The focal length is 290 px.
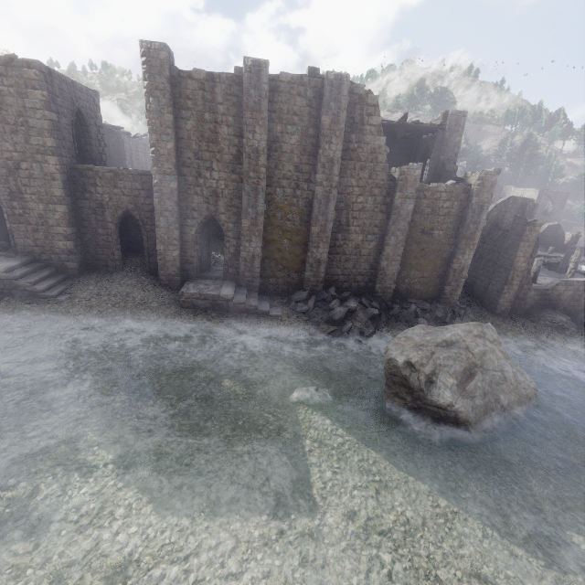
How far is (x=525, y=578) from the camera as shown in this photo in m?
7.65

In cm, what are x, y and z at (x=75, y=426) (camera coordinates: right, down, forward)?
(-743, 458, 1001)

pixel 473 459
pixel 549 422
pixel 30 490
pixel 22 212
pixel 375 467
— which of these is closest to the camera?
pixel 30 490

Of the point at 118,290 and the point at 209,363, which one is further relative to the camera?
the point at 118,290

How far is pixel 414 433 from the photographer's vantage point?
11727 mm

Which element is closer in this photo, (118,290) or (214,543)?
(214,543)

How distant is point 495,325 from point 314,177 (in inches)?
664

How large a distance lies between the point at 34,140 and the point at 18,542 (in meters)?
17.4

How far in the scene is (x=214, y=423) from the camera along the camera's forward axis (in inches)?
431

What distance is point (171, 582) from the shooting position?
6.68 m

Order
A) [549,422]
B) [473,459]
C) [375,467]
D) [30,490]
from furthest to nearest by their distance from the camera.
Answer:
1. [549,422]
2. [473,459]
3. [375,467]
4. [30,490]

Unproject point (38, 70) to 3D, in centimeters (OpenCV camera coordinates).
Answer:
(-1226, -1072, 1414)

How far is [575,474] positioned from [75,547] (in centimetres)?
1650

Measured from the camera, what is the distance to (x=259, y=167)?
54.4ft

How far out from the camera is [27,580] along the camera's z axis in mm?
6391

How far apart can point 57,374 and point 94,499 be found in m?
6.23

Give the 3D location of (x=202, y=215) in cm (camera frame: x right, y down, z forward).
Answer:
(-543, -466, 1766)

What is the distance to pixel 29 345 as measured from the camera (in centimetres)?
1301

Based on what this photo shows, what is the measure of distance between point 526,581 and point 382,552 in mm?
3727

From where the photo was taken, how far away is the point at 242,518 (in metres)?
8.12

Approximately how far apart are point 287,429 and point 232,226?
1208 centimetres

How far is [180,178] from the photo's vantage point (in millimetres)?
16828

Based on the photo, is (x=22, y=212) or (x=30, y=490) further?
(x=22, y=212)
